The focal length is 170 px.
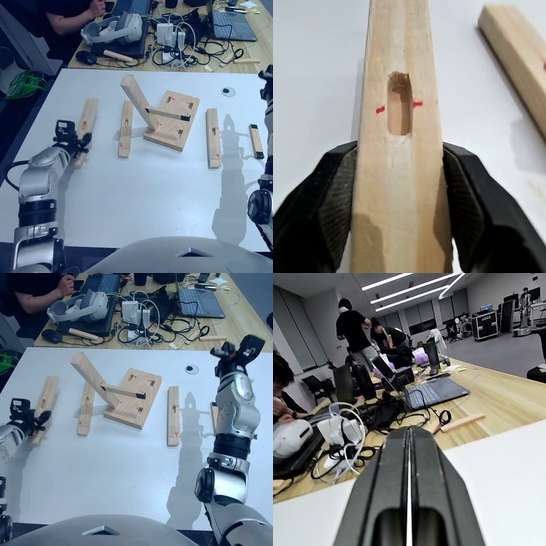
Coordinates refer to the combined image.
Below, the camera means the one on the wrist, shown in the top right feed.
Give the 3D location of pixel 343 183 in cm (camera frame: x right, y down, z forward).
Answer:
(-2.6, 1.9, 6.7)

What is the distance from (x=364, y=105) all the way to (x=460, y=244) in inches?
2.91

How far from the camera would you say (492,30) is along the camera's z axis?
19.0cm

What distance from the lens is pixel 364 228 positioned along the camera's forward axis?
0.065 metres

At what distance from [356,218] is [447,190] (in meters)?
0.040

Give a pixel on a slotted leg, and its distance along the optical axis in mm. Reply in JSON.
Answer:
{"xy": [400, 68], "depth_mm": 97}

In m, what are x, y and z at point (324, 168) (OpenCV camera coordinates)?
(-0.032, 0.012, 0.064)

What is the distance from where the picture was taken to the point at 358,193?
0.230 ft

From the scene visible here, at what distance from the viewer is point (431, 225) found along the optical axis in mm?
67

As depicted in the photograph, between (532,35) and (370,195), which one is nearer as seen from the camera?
(370,195)

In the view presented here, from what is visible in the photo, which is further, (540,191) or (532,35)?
(532,35)

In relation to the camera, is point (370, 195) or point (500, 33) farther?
point (500, 33)

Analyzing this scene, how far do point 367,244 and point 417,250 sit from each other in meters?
0.019

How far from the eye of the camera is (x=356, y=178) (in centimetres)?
7.4

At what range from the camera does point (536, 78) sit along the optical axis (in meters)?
0.146

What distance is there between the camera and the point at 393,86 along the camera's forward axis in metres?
0.098

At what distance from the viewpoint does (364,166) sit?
2.92 inches
